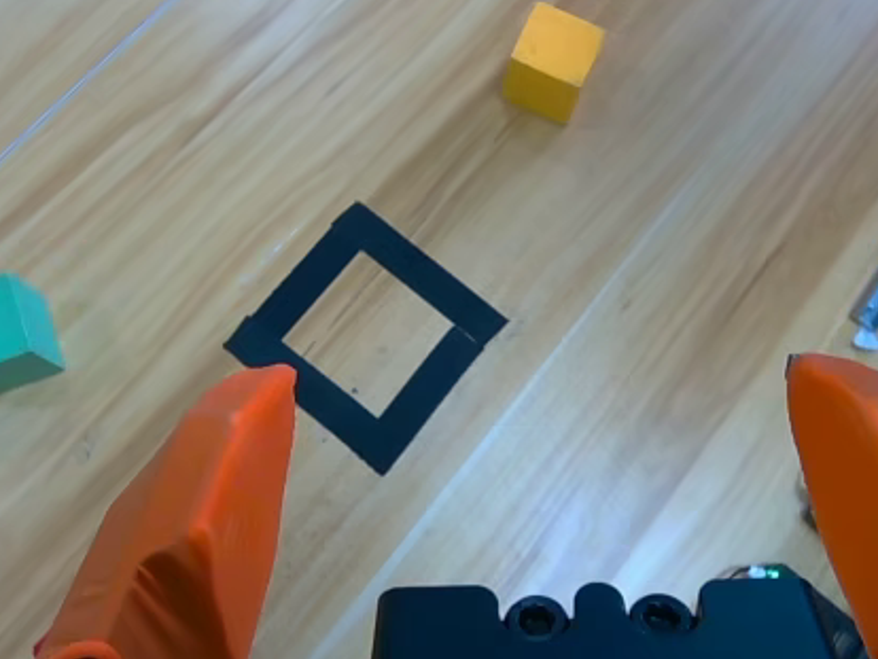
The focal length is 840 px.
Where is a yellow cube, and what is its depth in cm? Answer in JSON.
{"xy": [558, 45], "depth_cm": 42.9}
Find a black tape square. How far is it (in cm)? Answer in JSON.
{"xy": [378, 437], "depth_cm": 41.1}
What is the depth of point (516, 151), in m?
0.46
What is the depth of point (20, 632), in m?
0.37
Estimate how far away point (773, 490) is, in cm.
42.4
